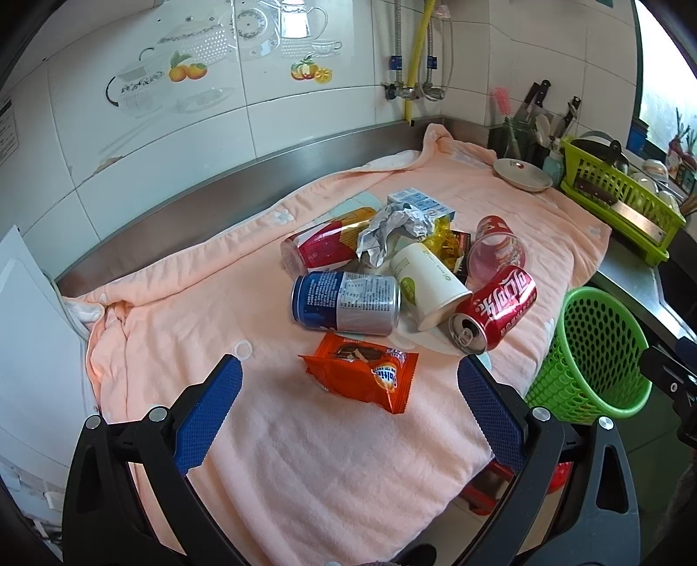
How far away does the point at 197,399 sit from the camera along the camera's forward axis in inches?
2.94

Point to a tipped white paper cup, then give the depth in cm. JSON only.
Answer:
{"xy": [424, 283], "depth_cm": 27.3}

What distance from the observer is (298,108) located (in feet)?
1.453

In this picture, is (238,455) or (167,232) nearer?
(238,455)

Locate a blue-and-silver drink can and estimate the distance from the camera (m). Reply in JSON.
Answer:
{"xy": [346, 302], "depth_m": 0.267}

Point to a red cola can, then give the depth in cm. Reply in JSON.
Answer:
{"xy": [494, 308], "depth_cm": 24.6}

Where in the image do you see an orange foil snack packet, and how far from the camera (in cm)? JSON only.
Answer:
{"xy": [363, 370], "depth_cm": 22.4}

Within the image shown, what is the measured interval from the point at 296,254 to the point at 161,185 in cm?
28.0

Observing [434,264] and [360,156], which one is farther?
[360,156]

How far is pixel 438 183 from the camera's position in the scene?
0.583m

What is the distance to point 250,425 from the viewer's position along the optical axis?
0.228m

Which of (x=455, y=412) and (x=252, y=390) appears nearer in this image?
(x=455, y=412)

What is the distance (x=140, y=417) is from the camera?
0.214m

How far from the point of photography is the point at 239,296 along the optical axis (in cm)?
35.6

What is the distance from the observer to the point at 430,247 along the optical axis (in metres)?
0.326

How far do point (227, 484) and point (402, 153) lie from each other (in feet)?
2.425

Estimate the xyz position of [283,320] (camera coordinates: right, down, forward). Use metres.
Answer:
(-0.084, 0.048, 0.325)

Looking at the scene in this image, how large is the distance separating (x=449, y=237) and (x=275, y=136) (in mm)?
369

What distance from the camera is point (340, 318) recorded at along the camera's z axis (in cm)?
27.3

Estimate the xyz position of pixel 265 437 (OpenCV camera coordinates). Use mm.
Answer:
(-82, 151, 221)

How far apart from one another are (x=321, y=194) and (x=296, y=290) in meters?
0.300
